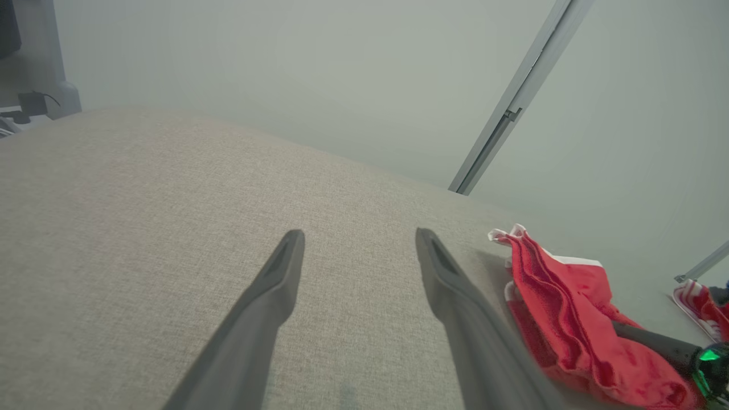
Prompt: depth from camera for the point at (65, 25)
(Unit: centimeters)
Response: Approximately 52.9 centimeters

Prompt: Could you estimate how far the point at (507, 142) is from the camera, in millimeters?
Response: Approximately 722 millimeters

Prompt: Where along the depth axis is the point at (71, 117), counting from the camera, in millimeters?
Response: Approximately 296 millimeters

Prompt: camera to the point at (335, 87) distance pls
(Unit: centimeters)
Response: Approximately 62.8 centimeters

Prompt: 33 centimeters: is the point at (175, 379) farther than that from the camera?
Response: No

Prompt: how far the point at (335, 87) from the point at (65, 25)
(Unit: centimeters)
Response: Approximately 56.3 centimeters

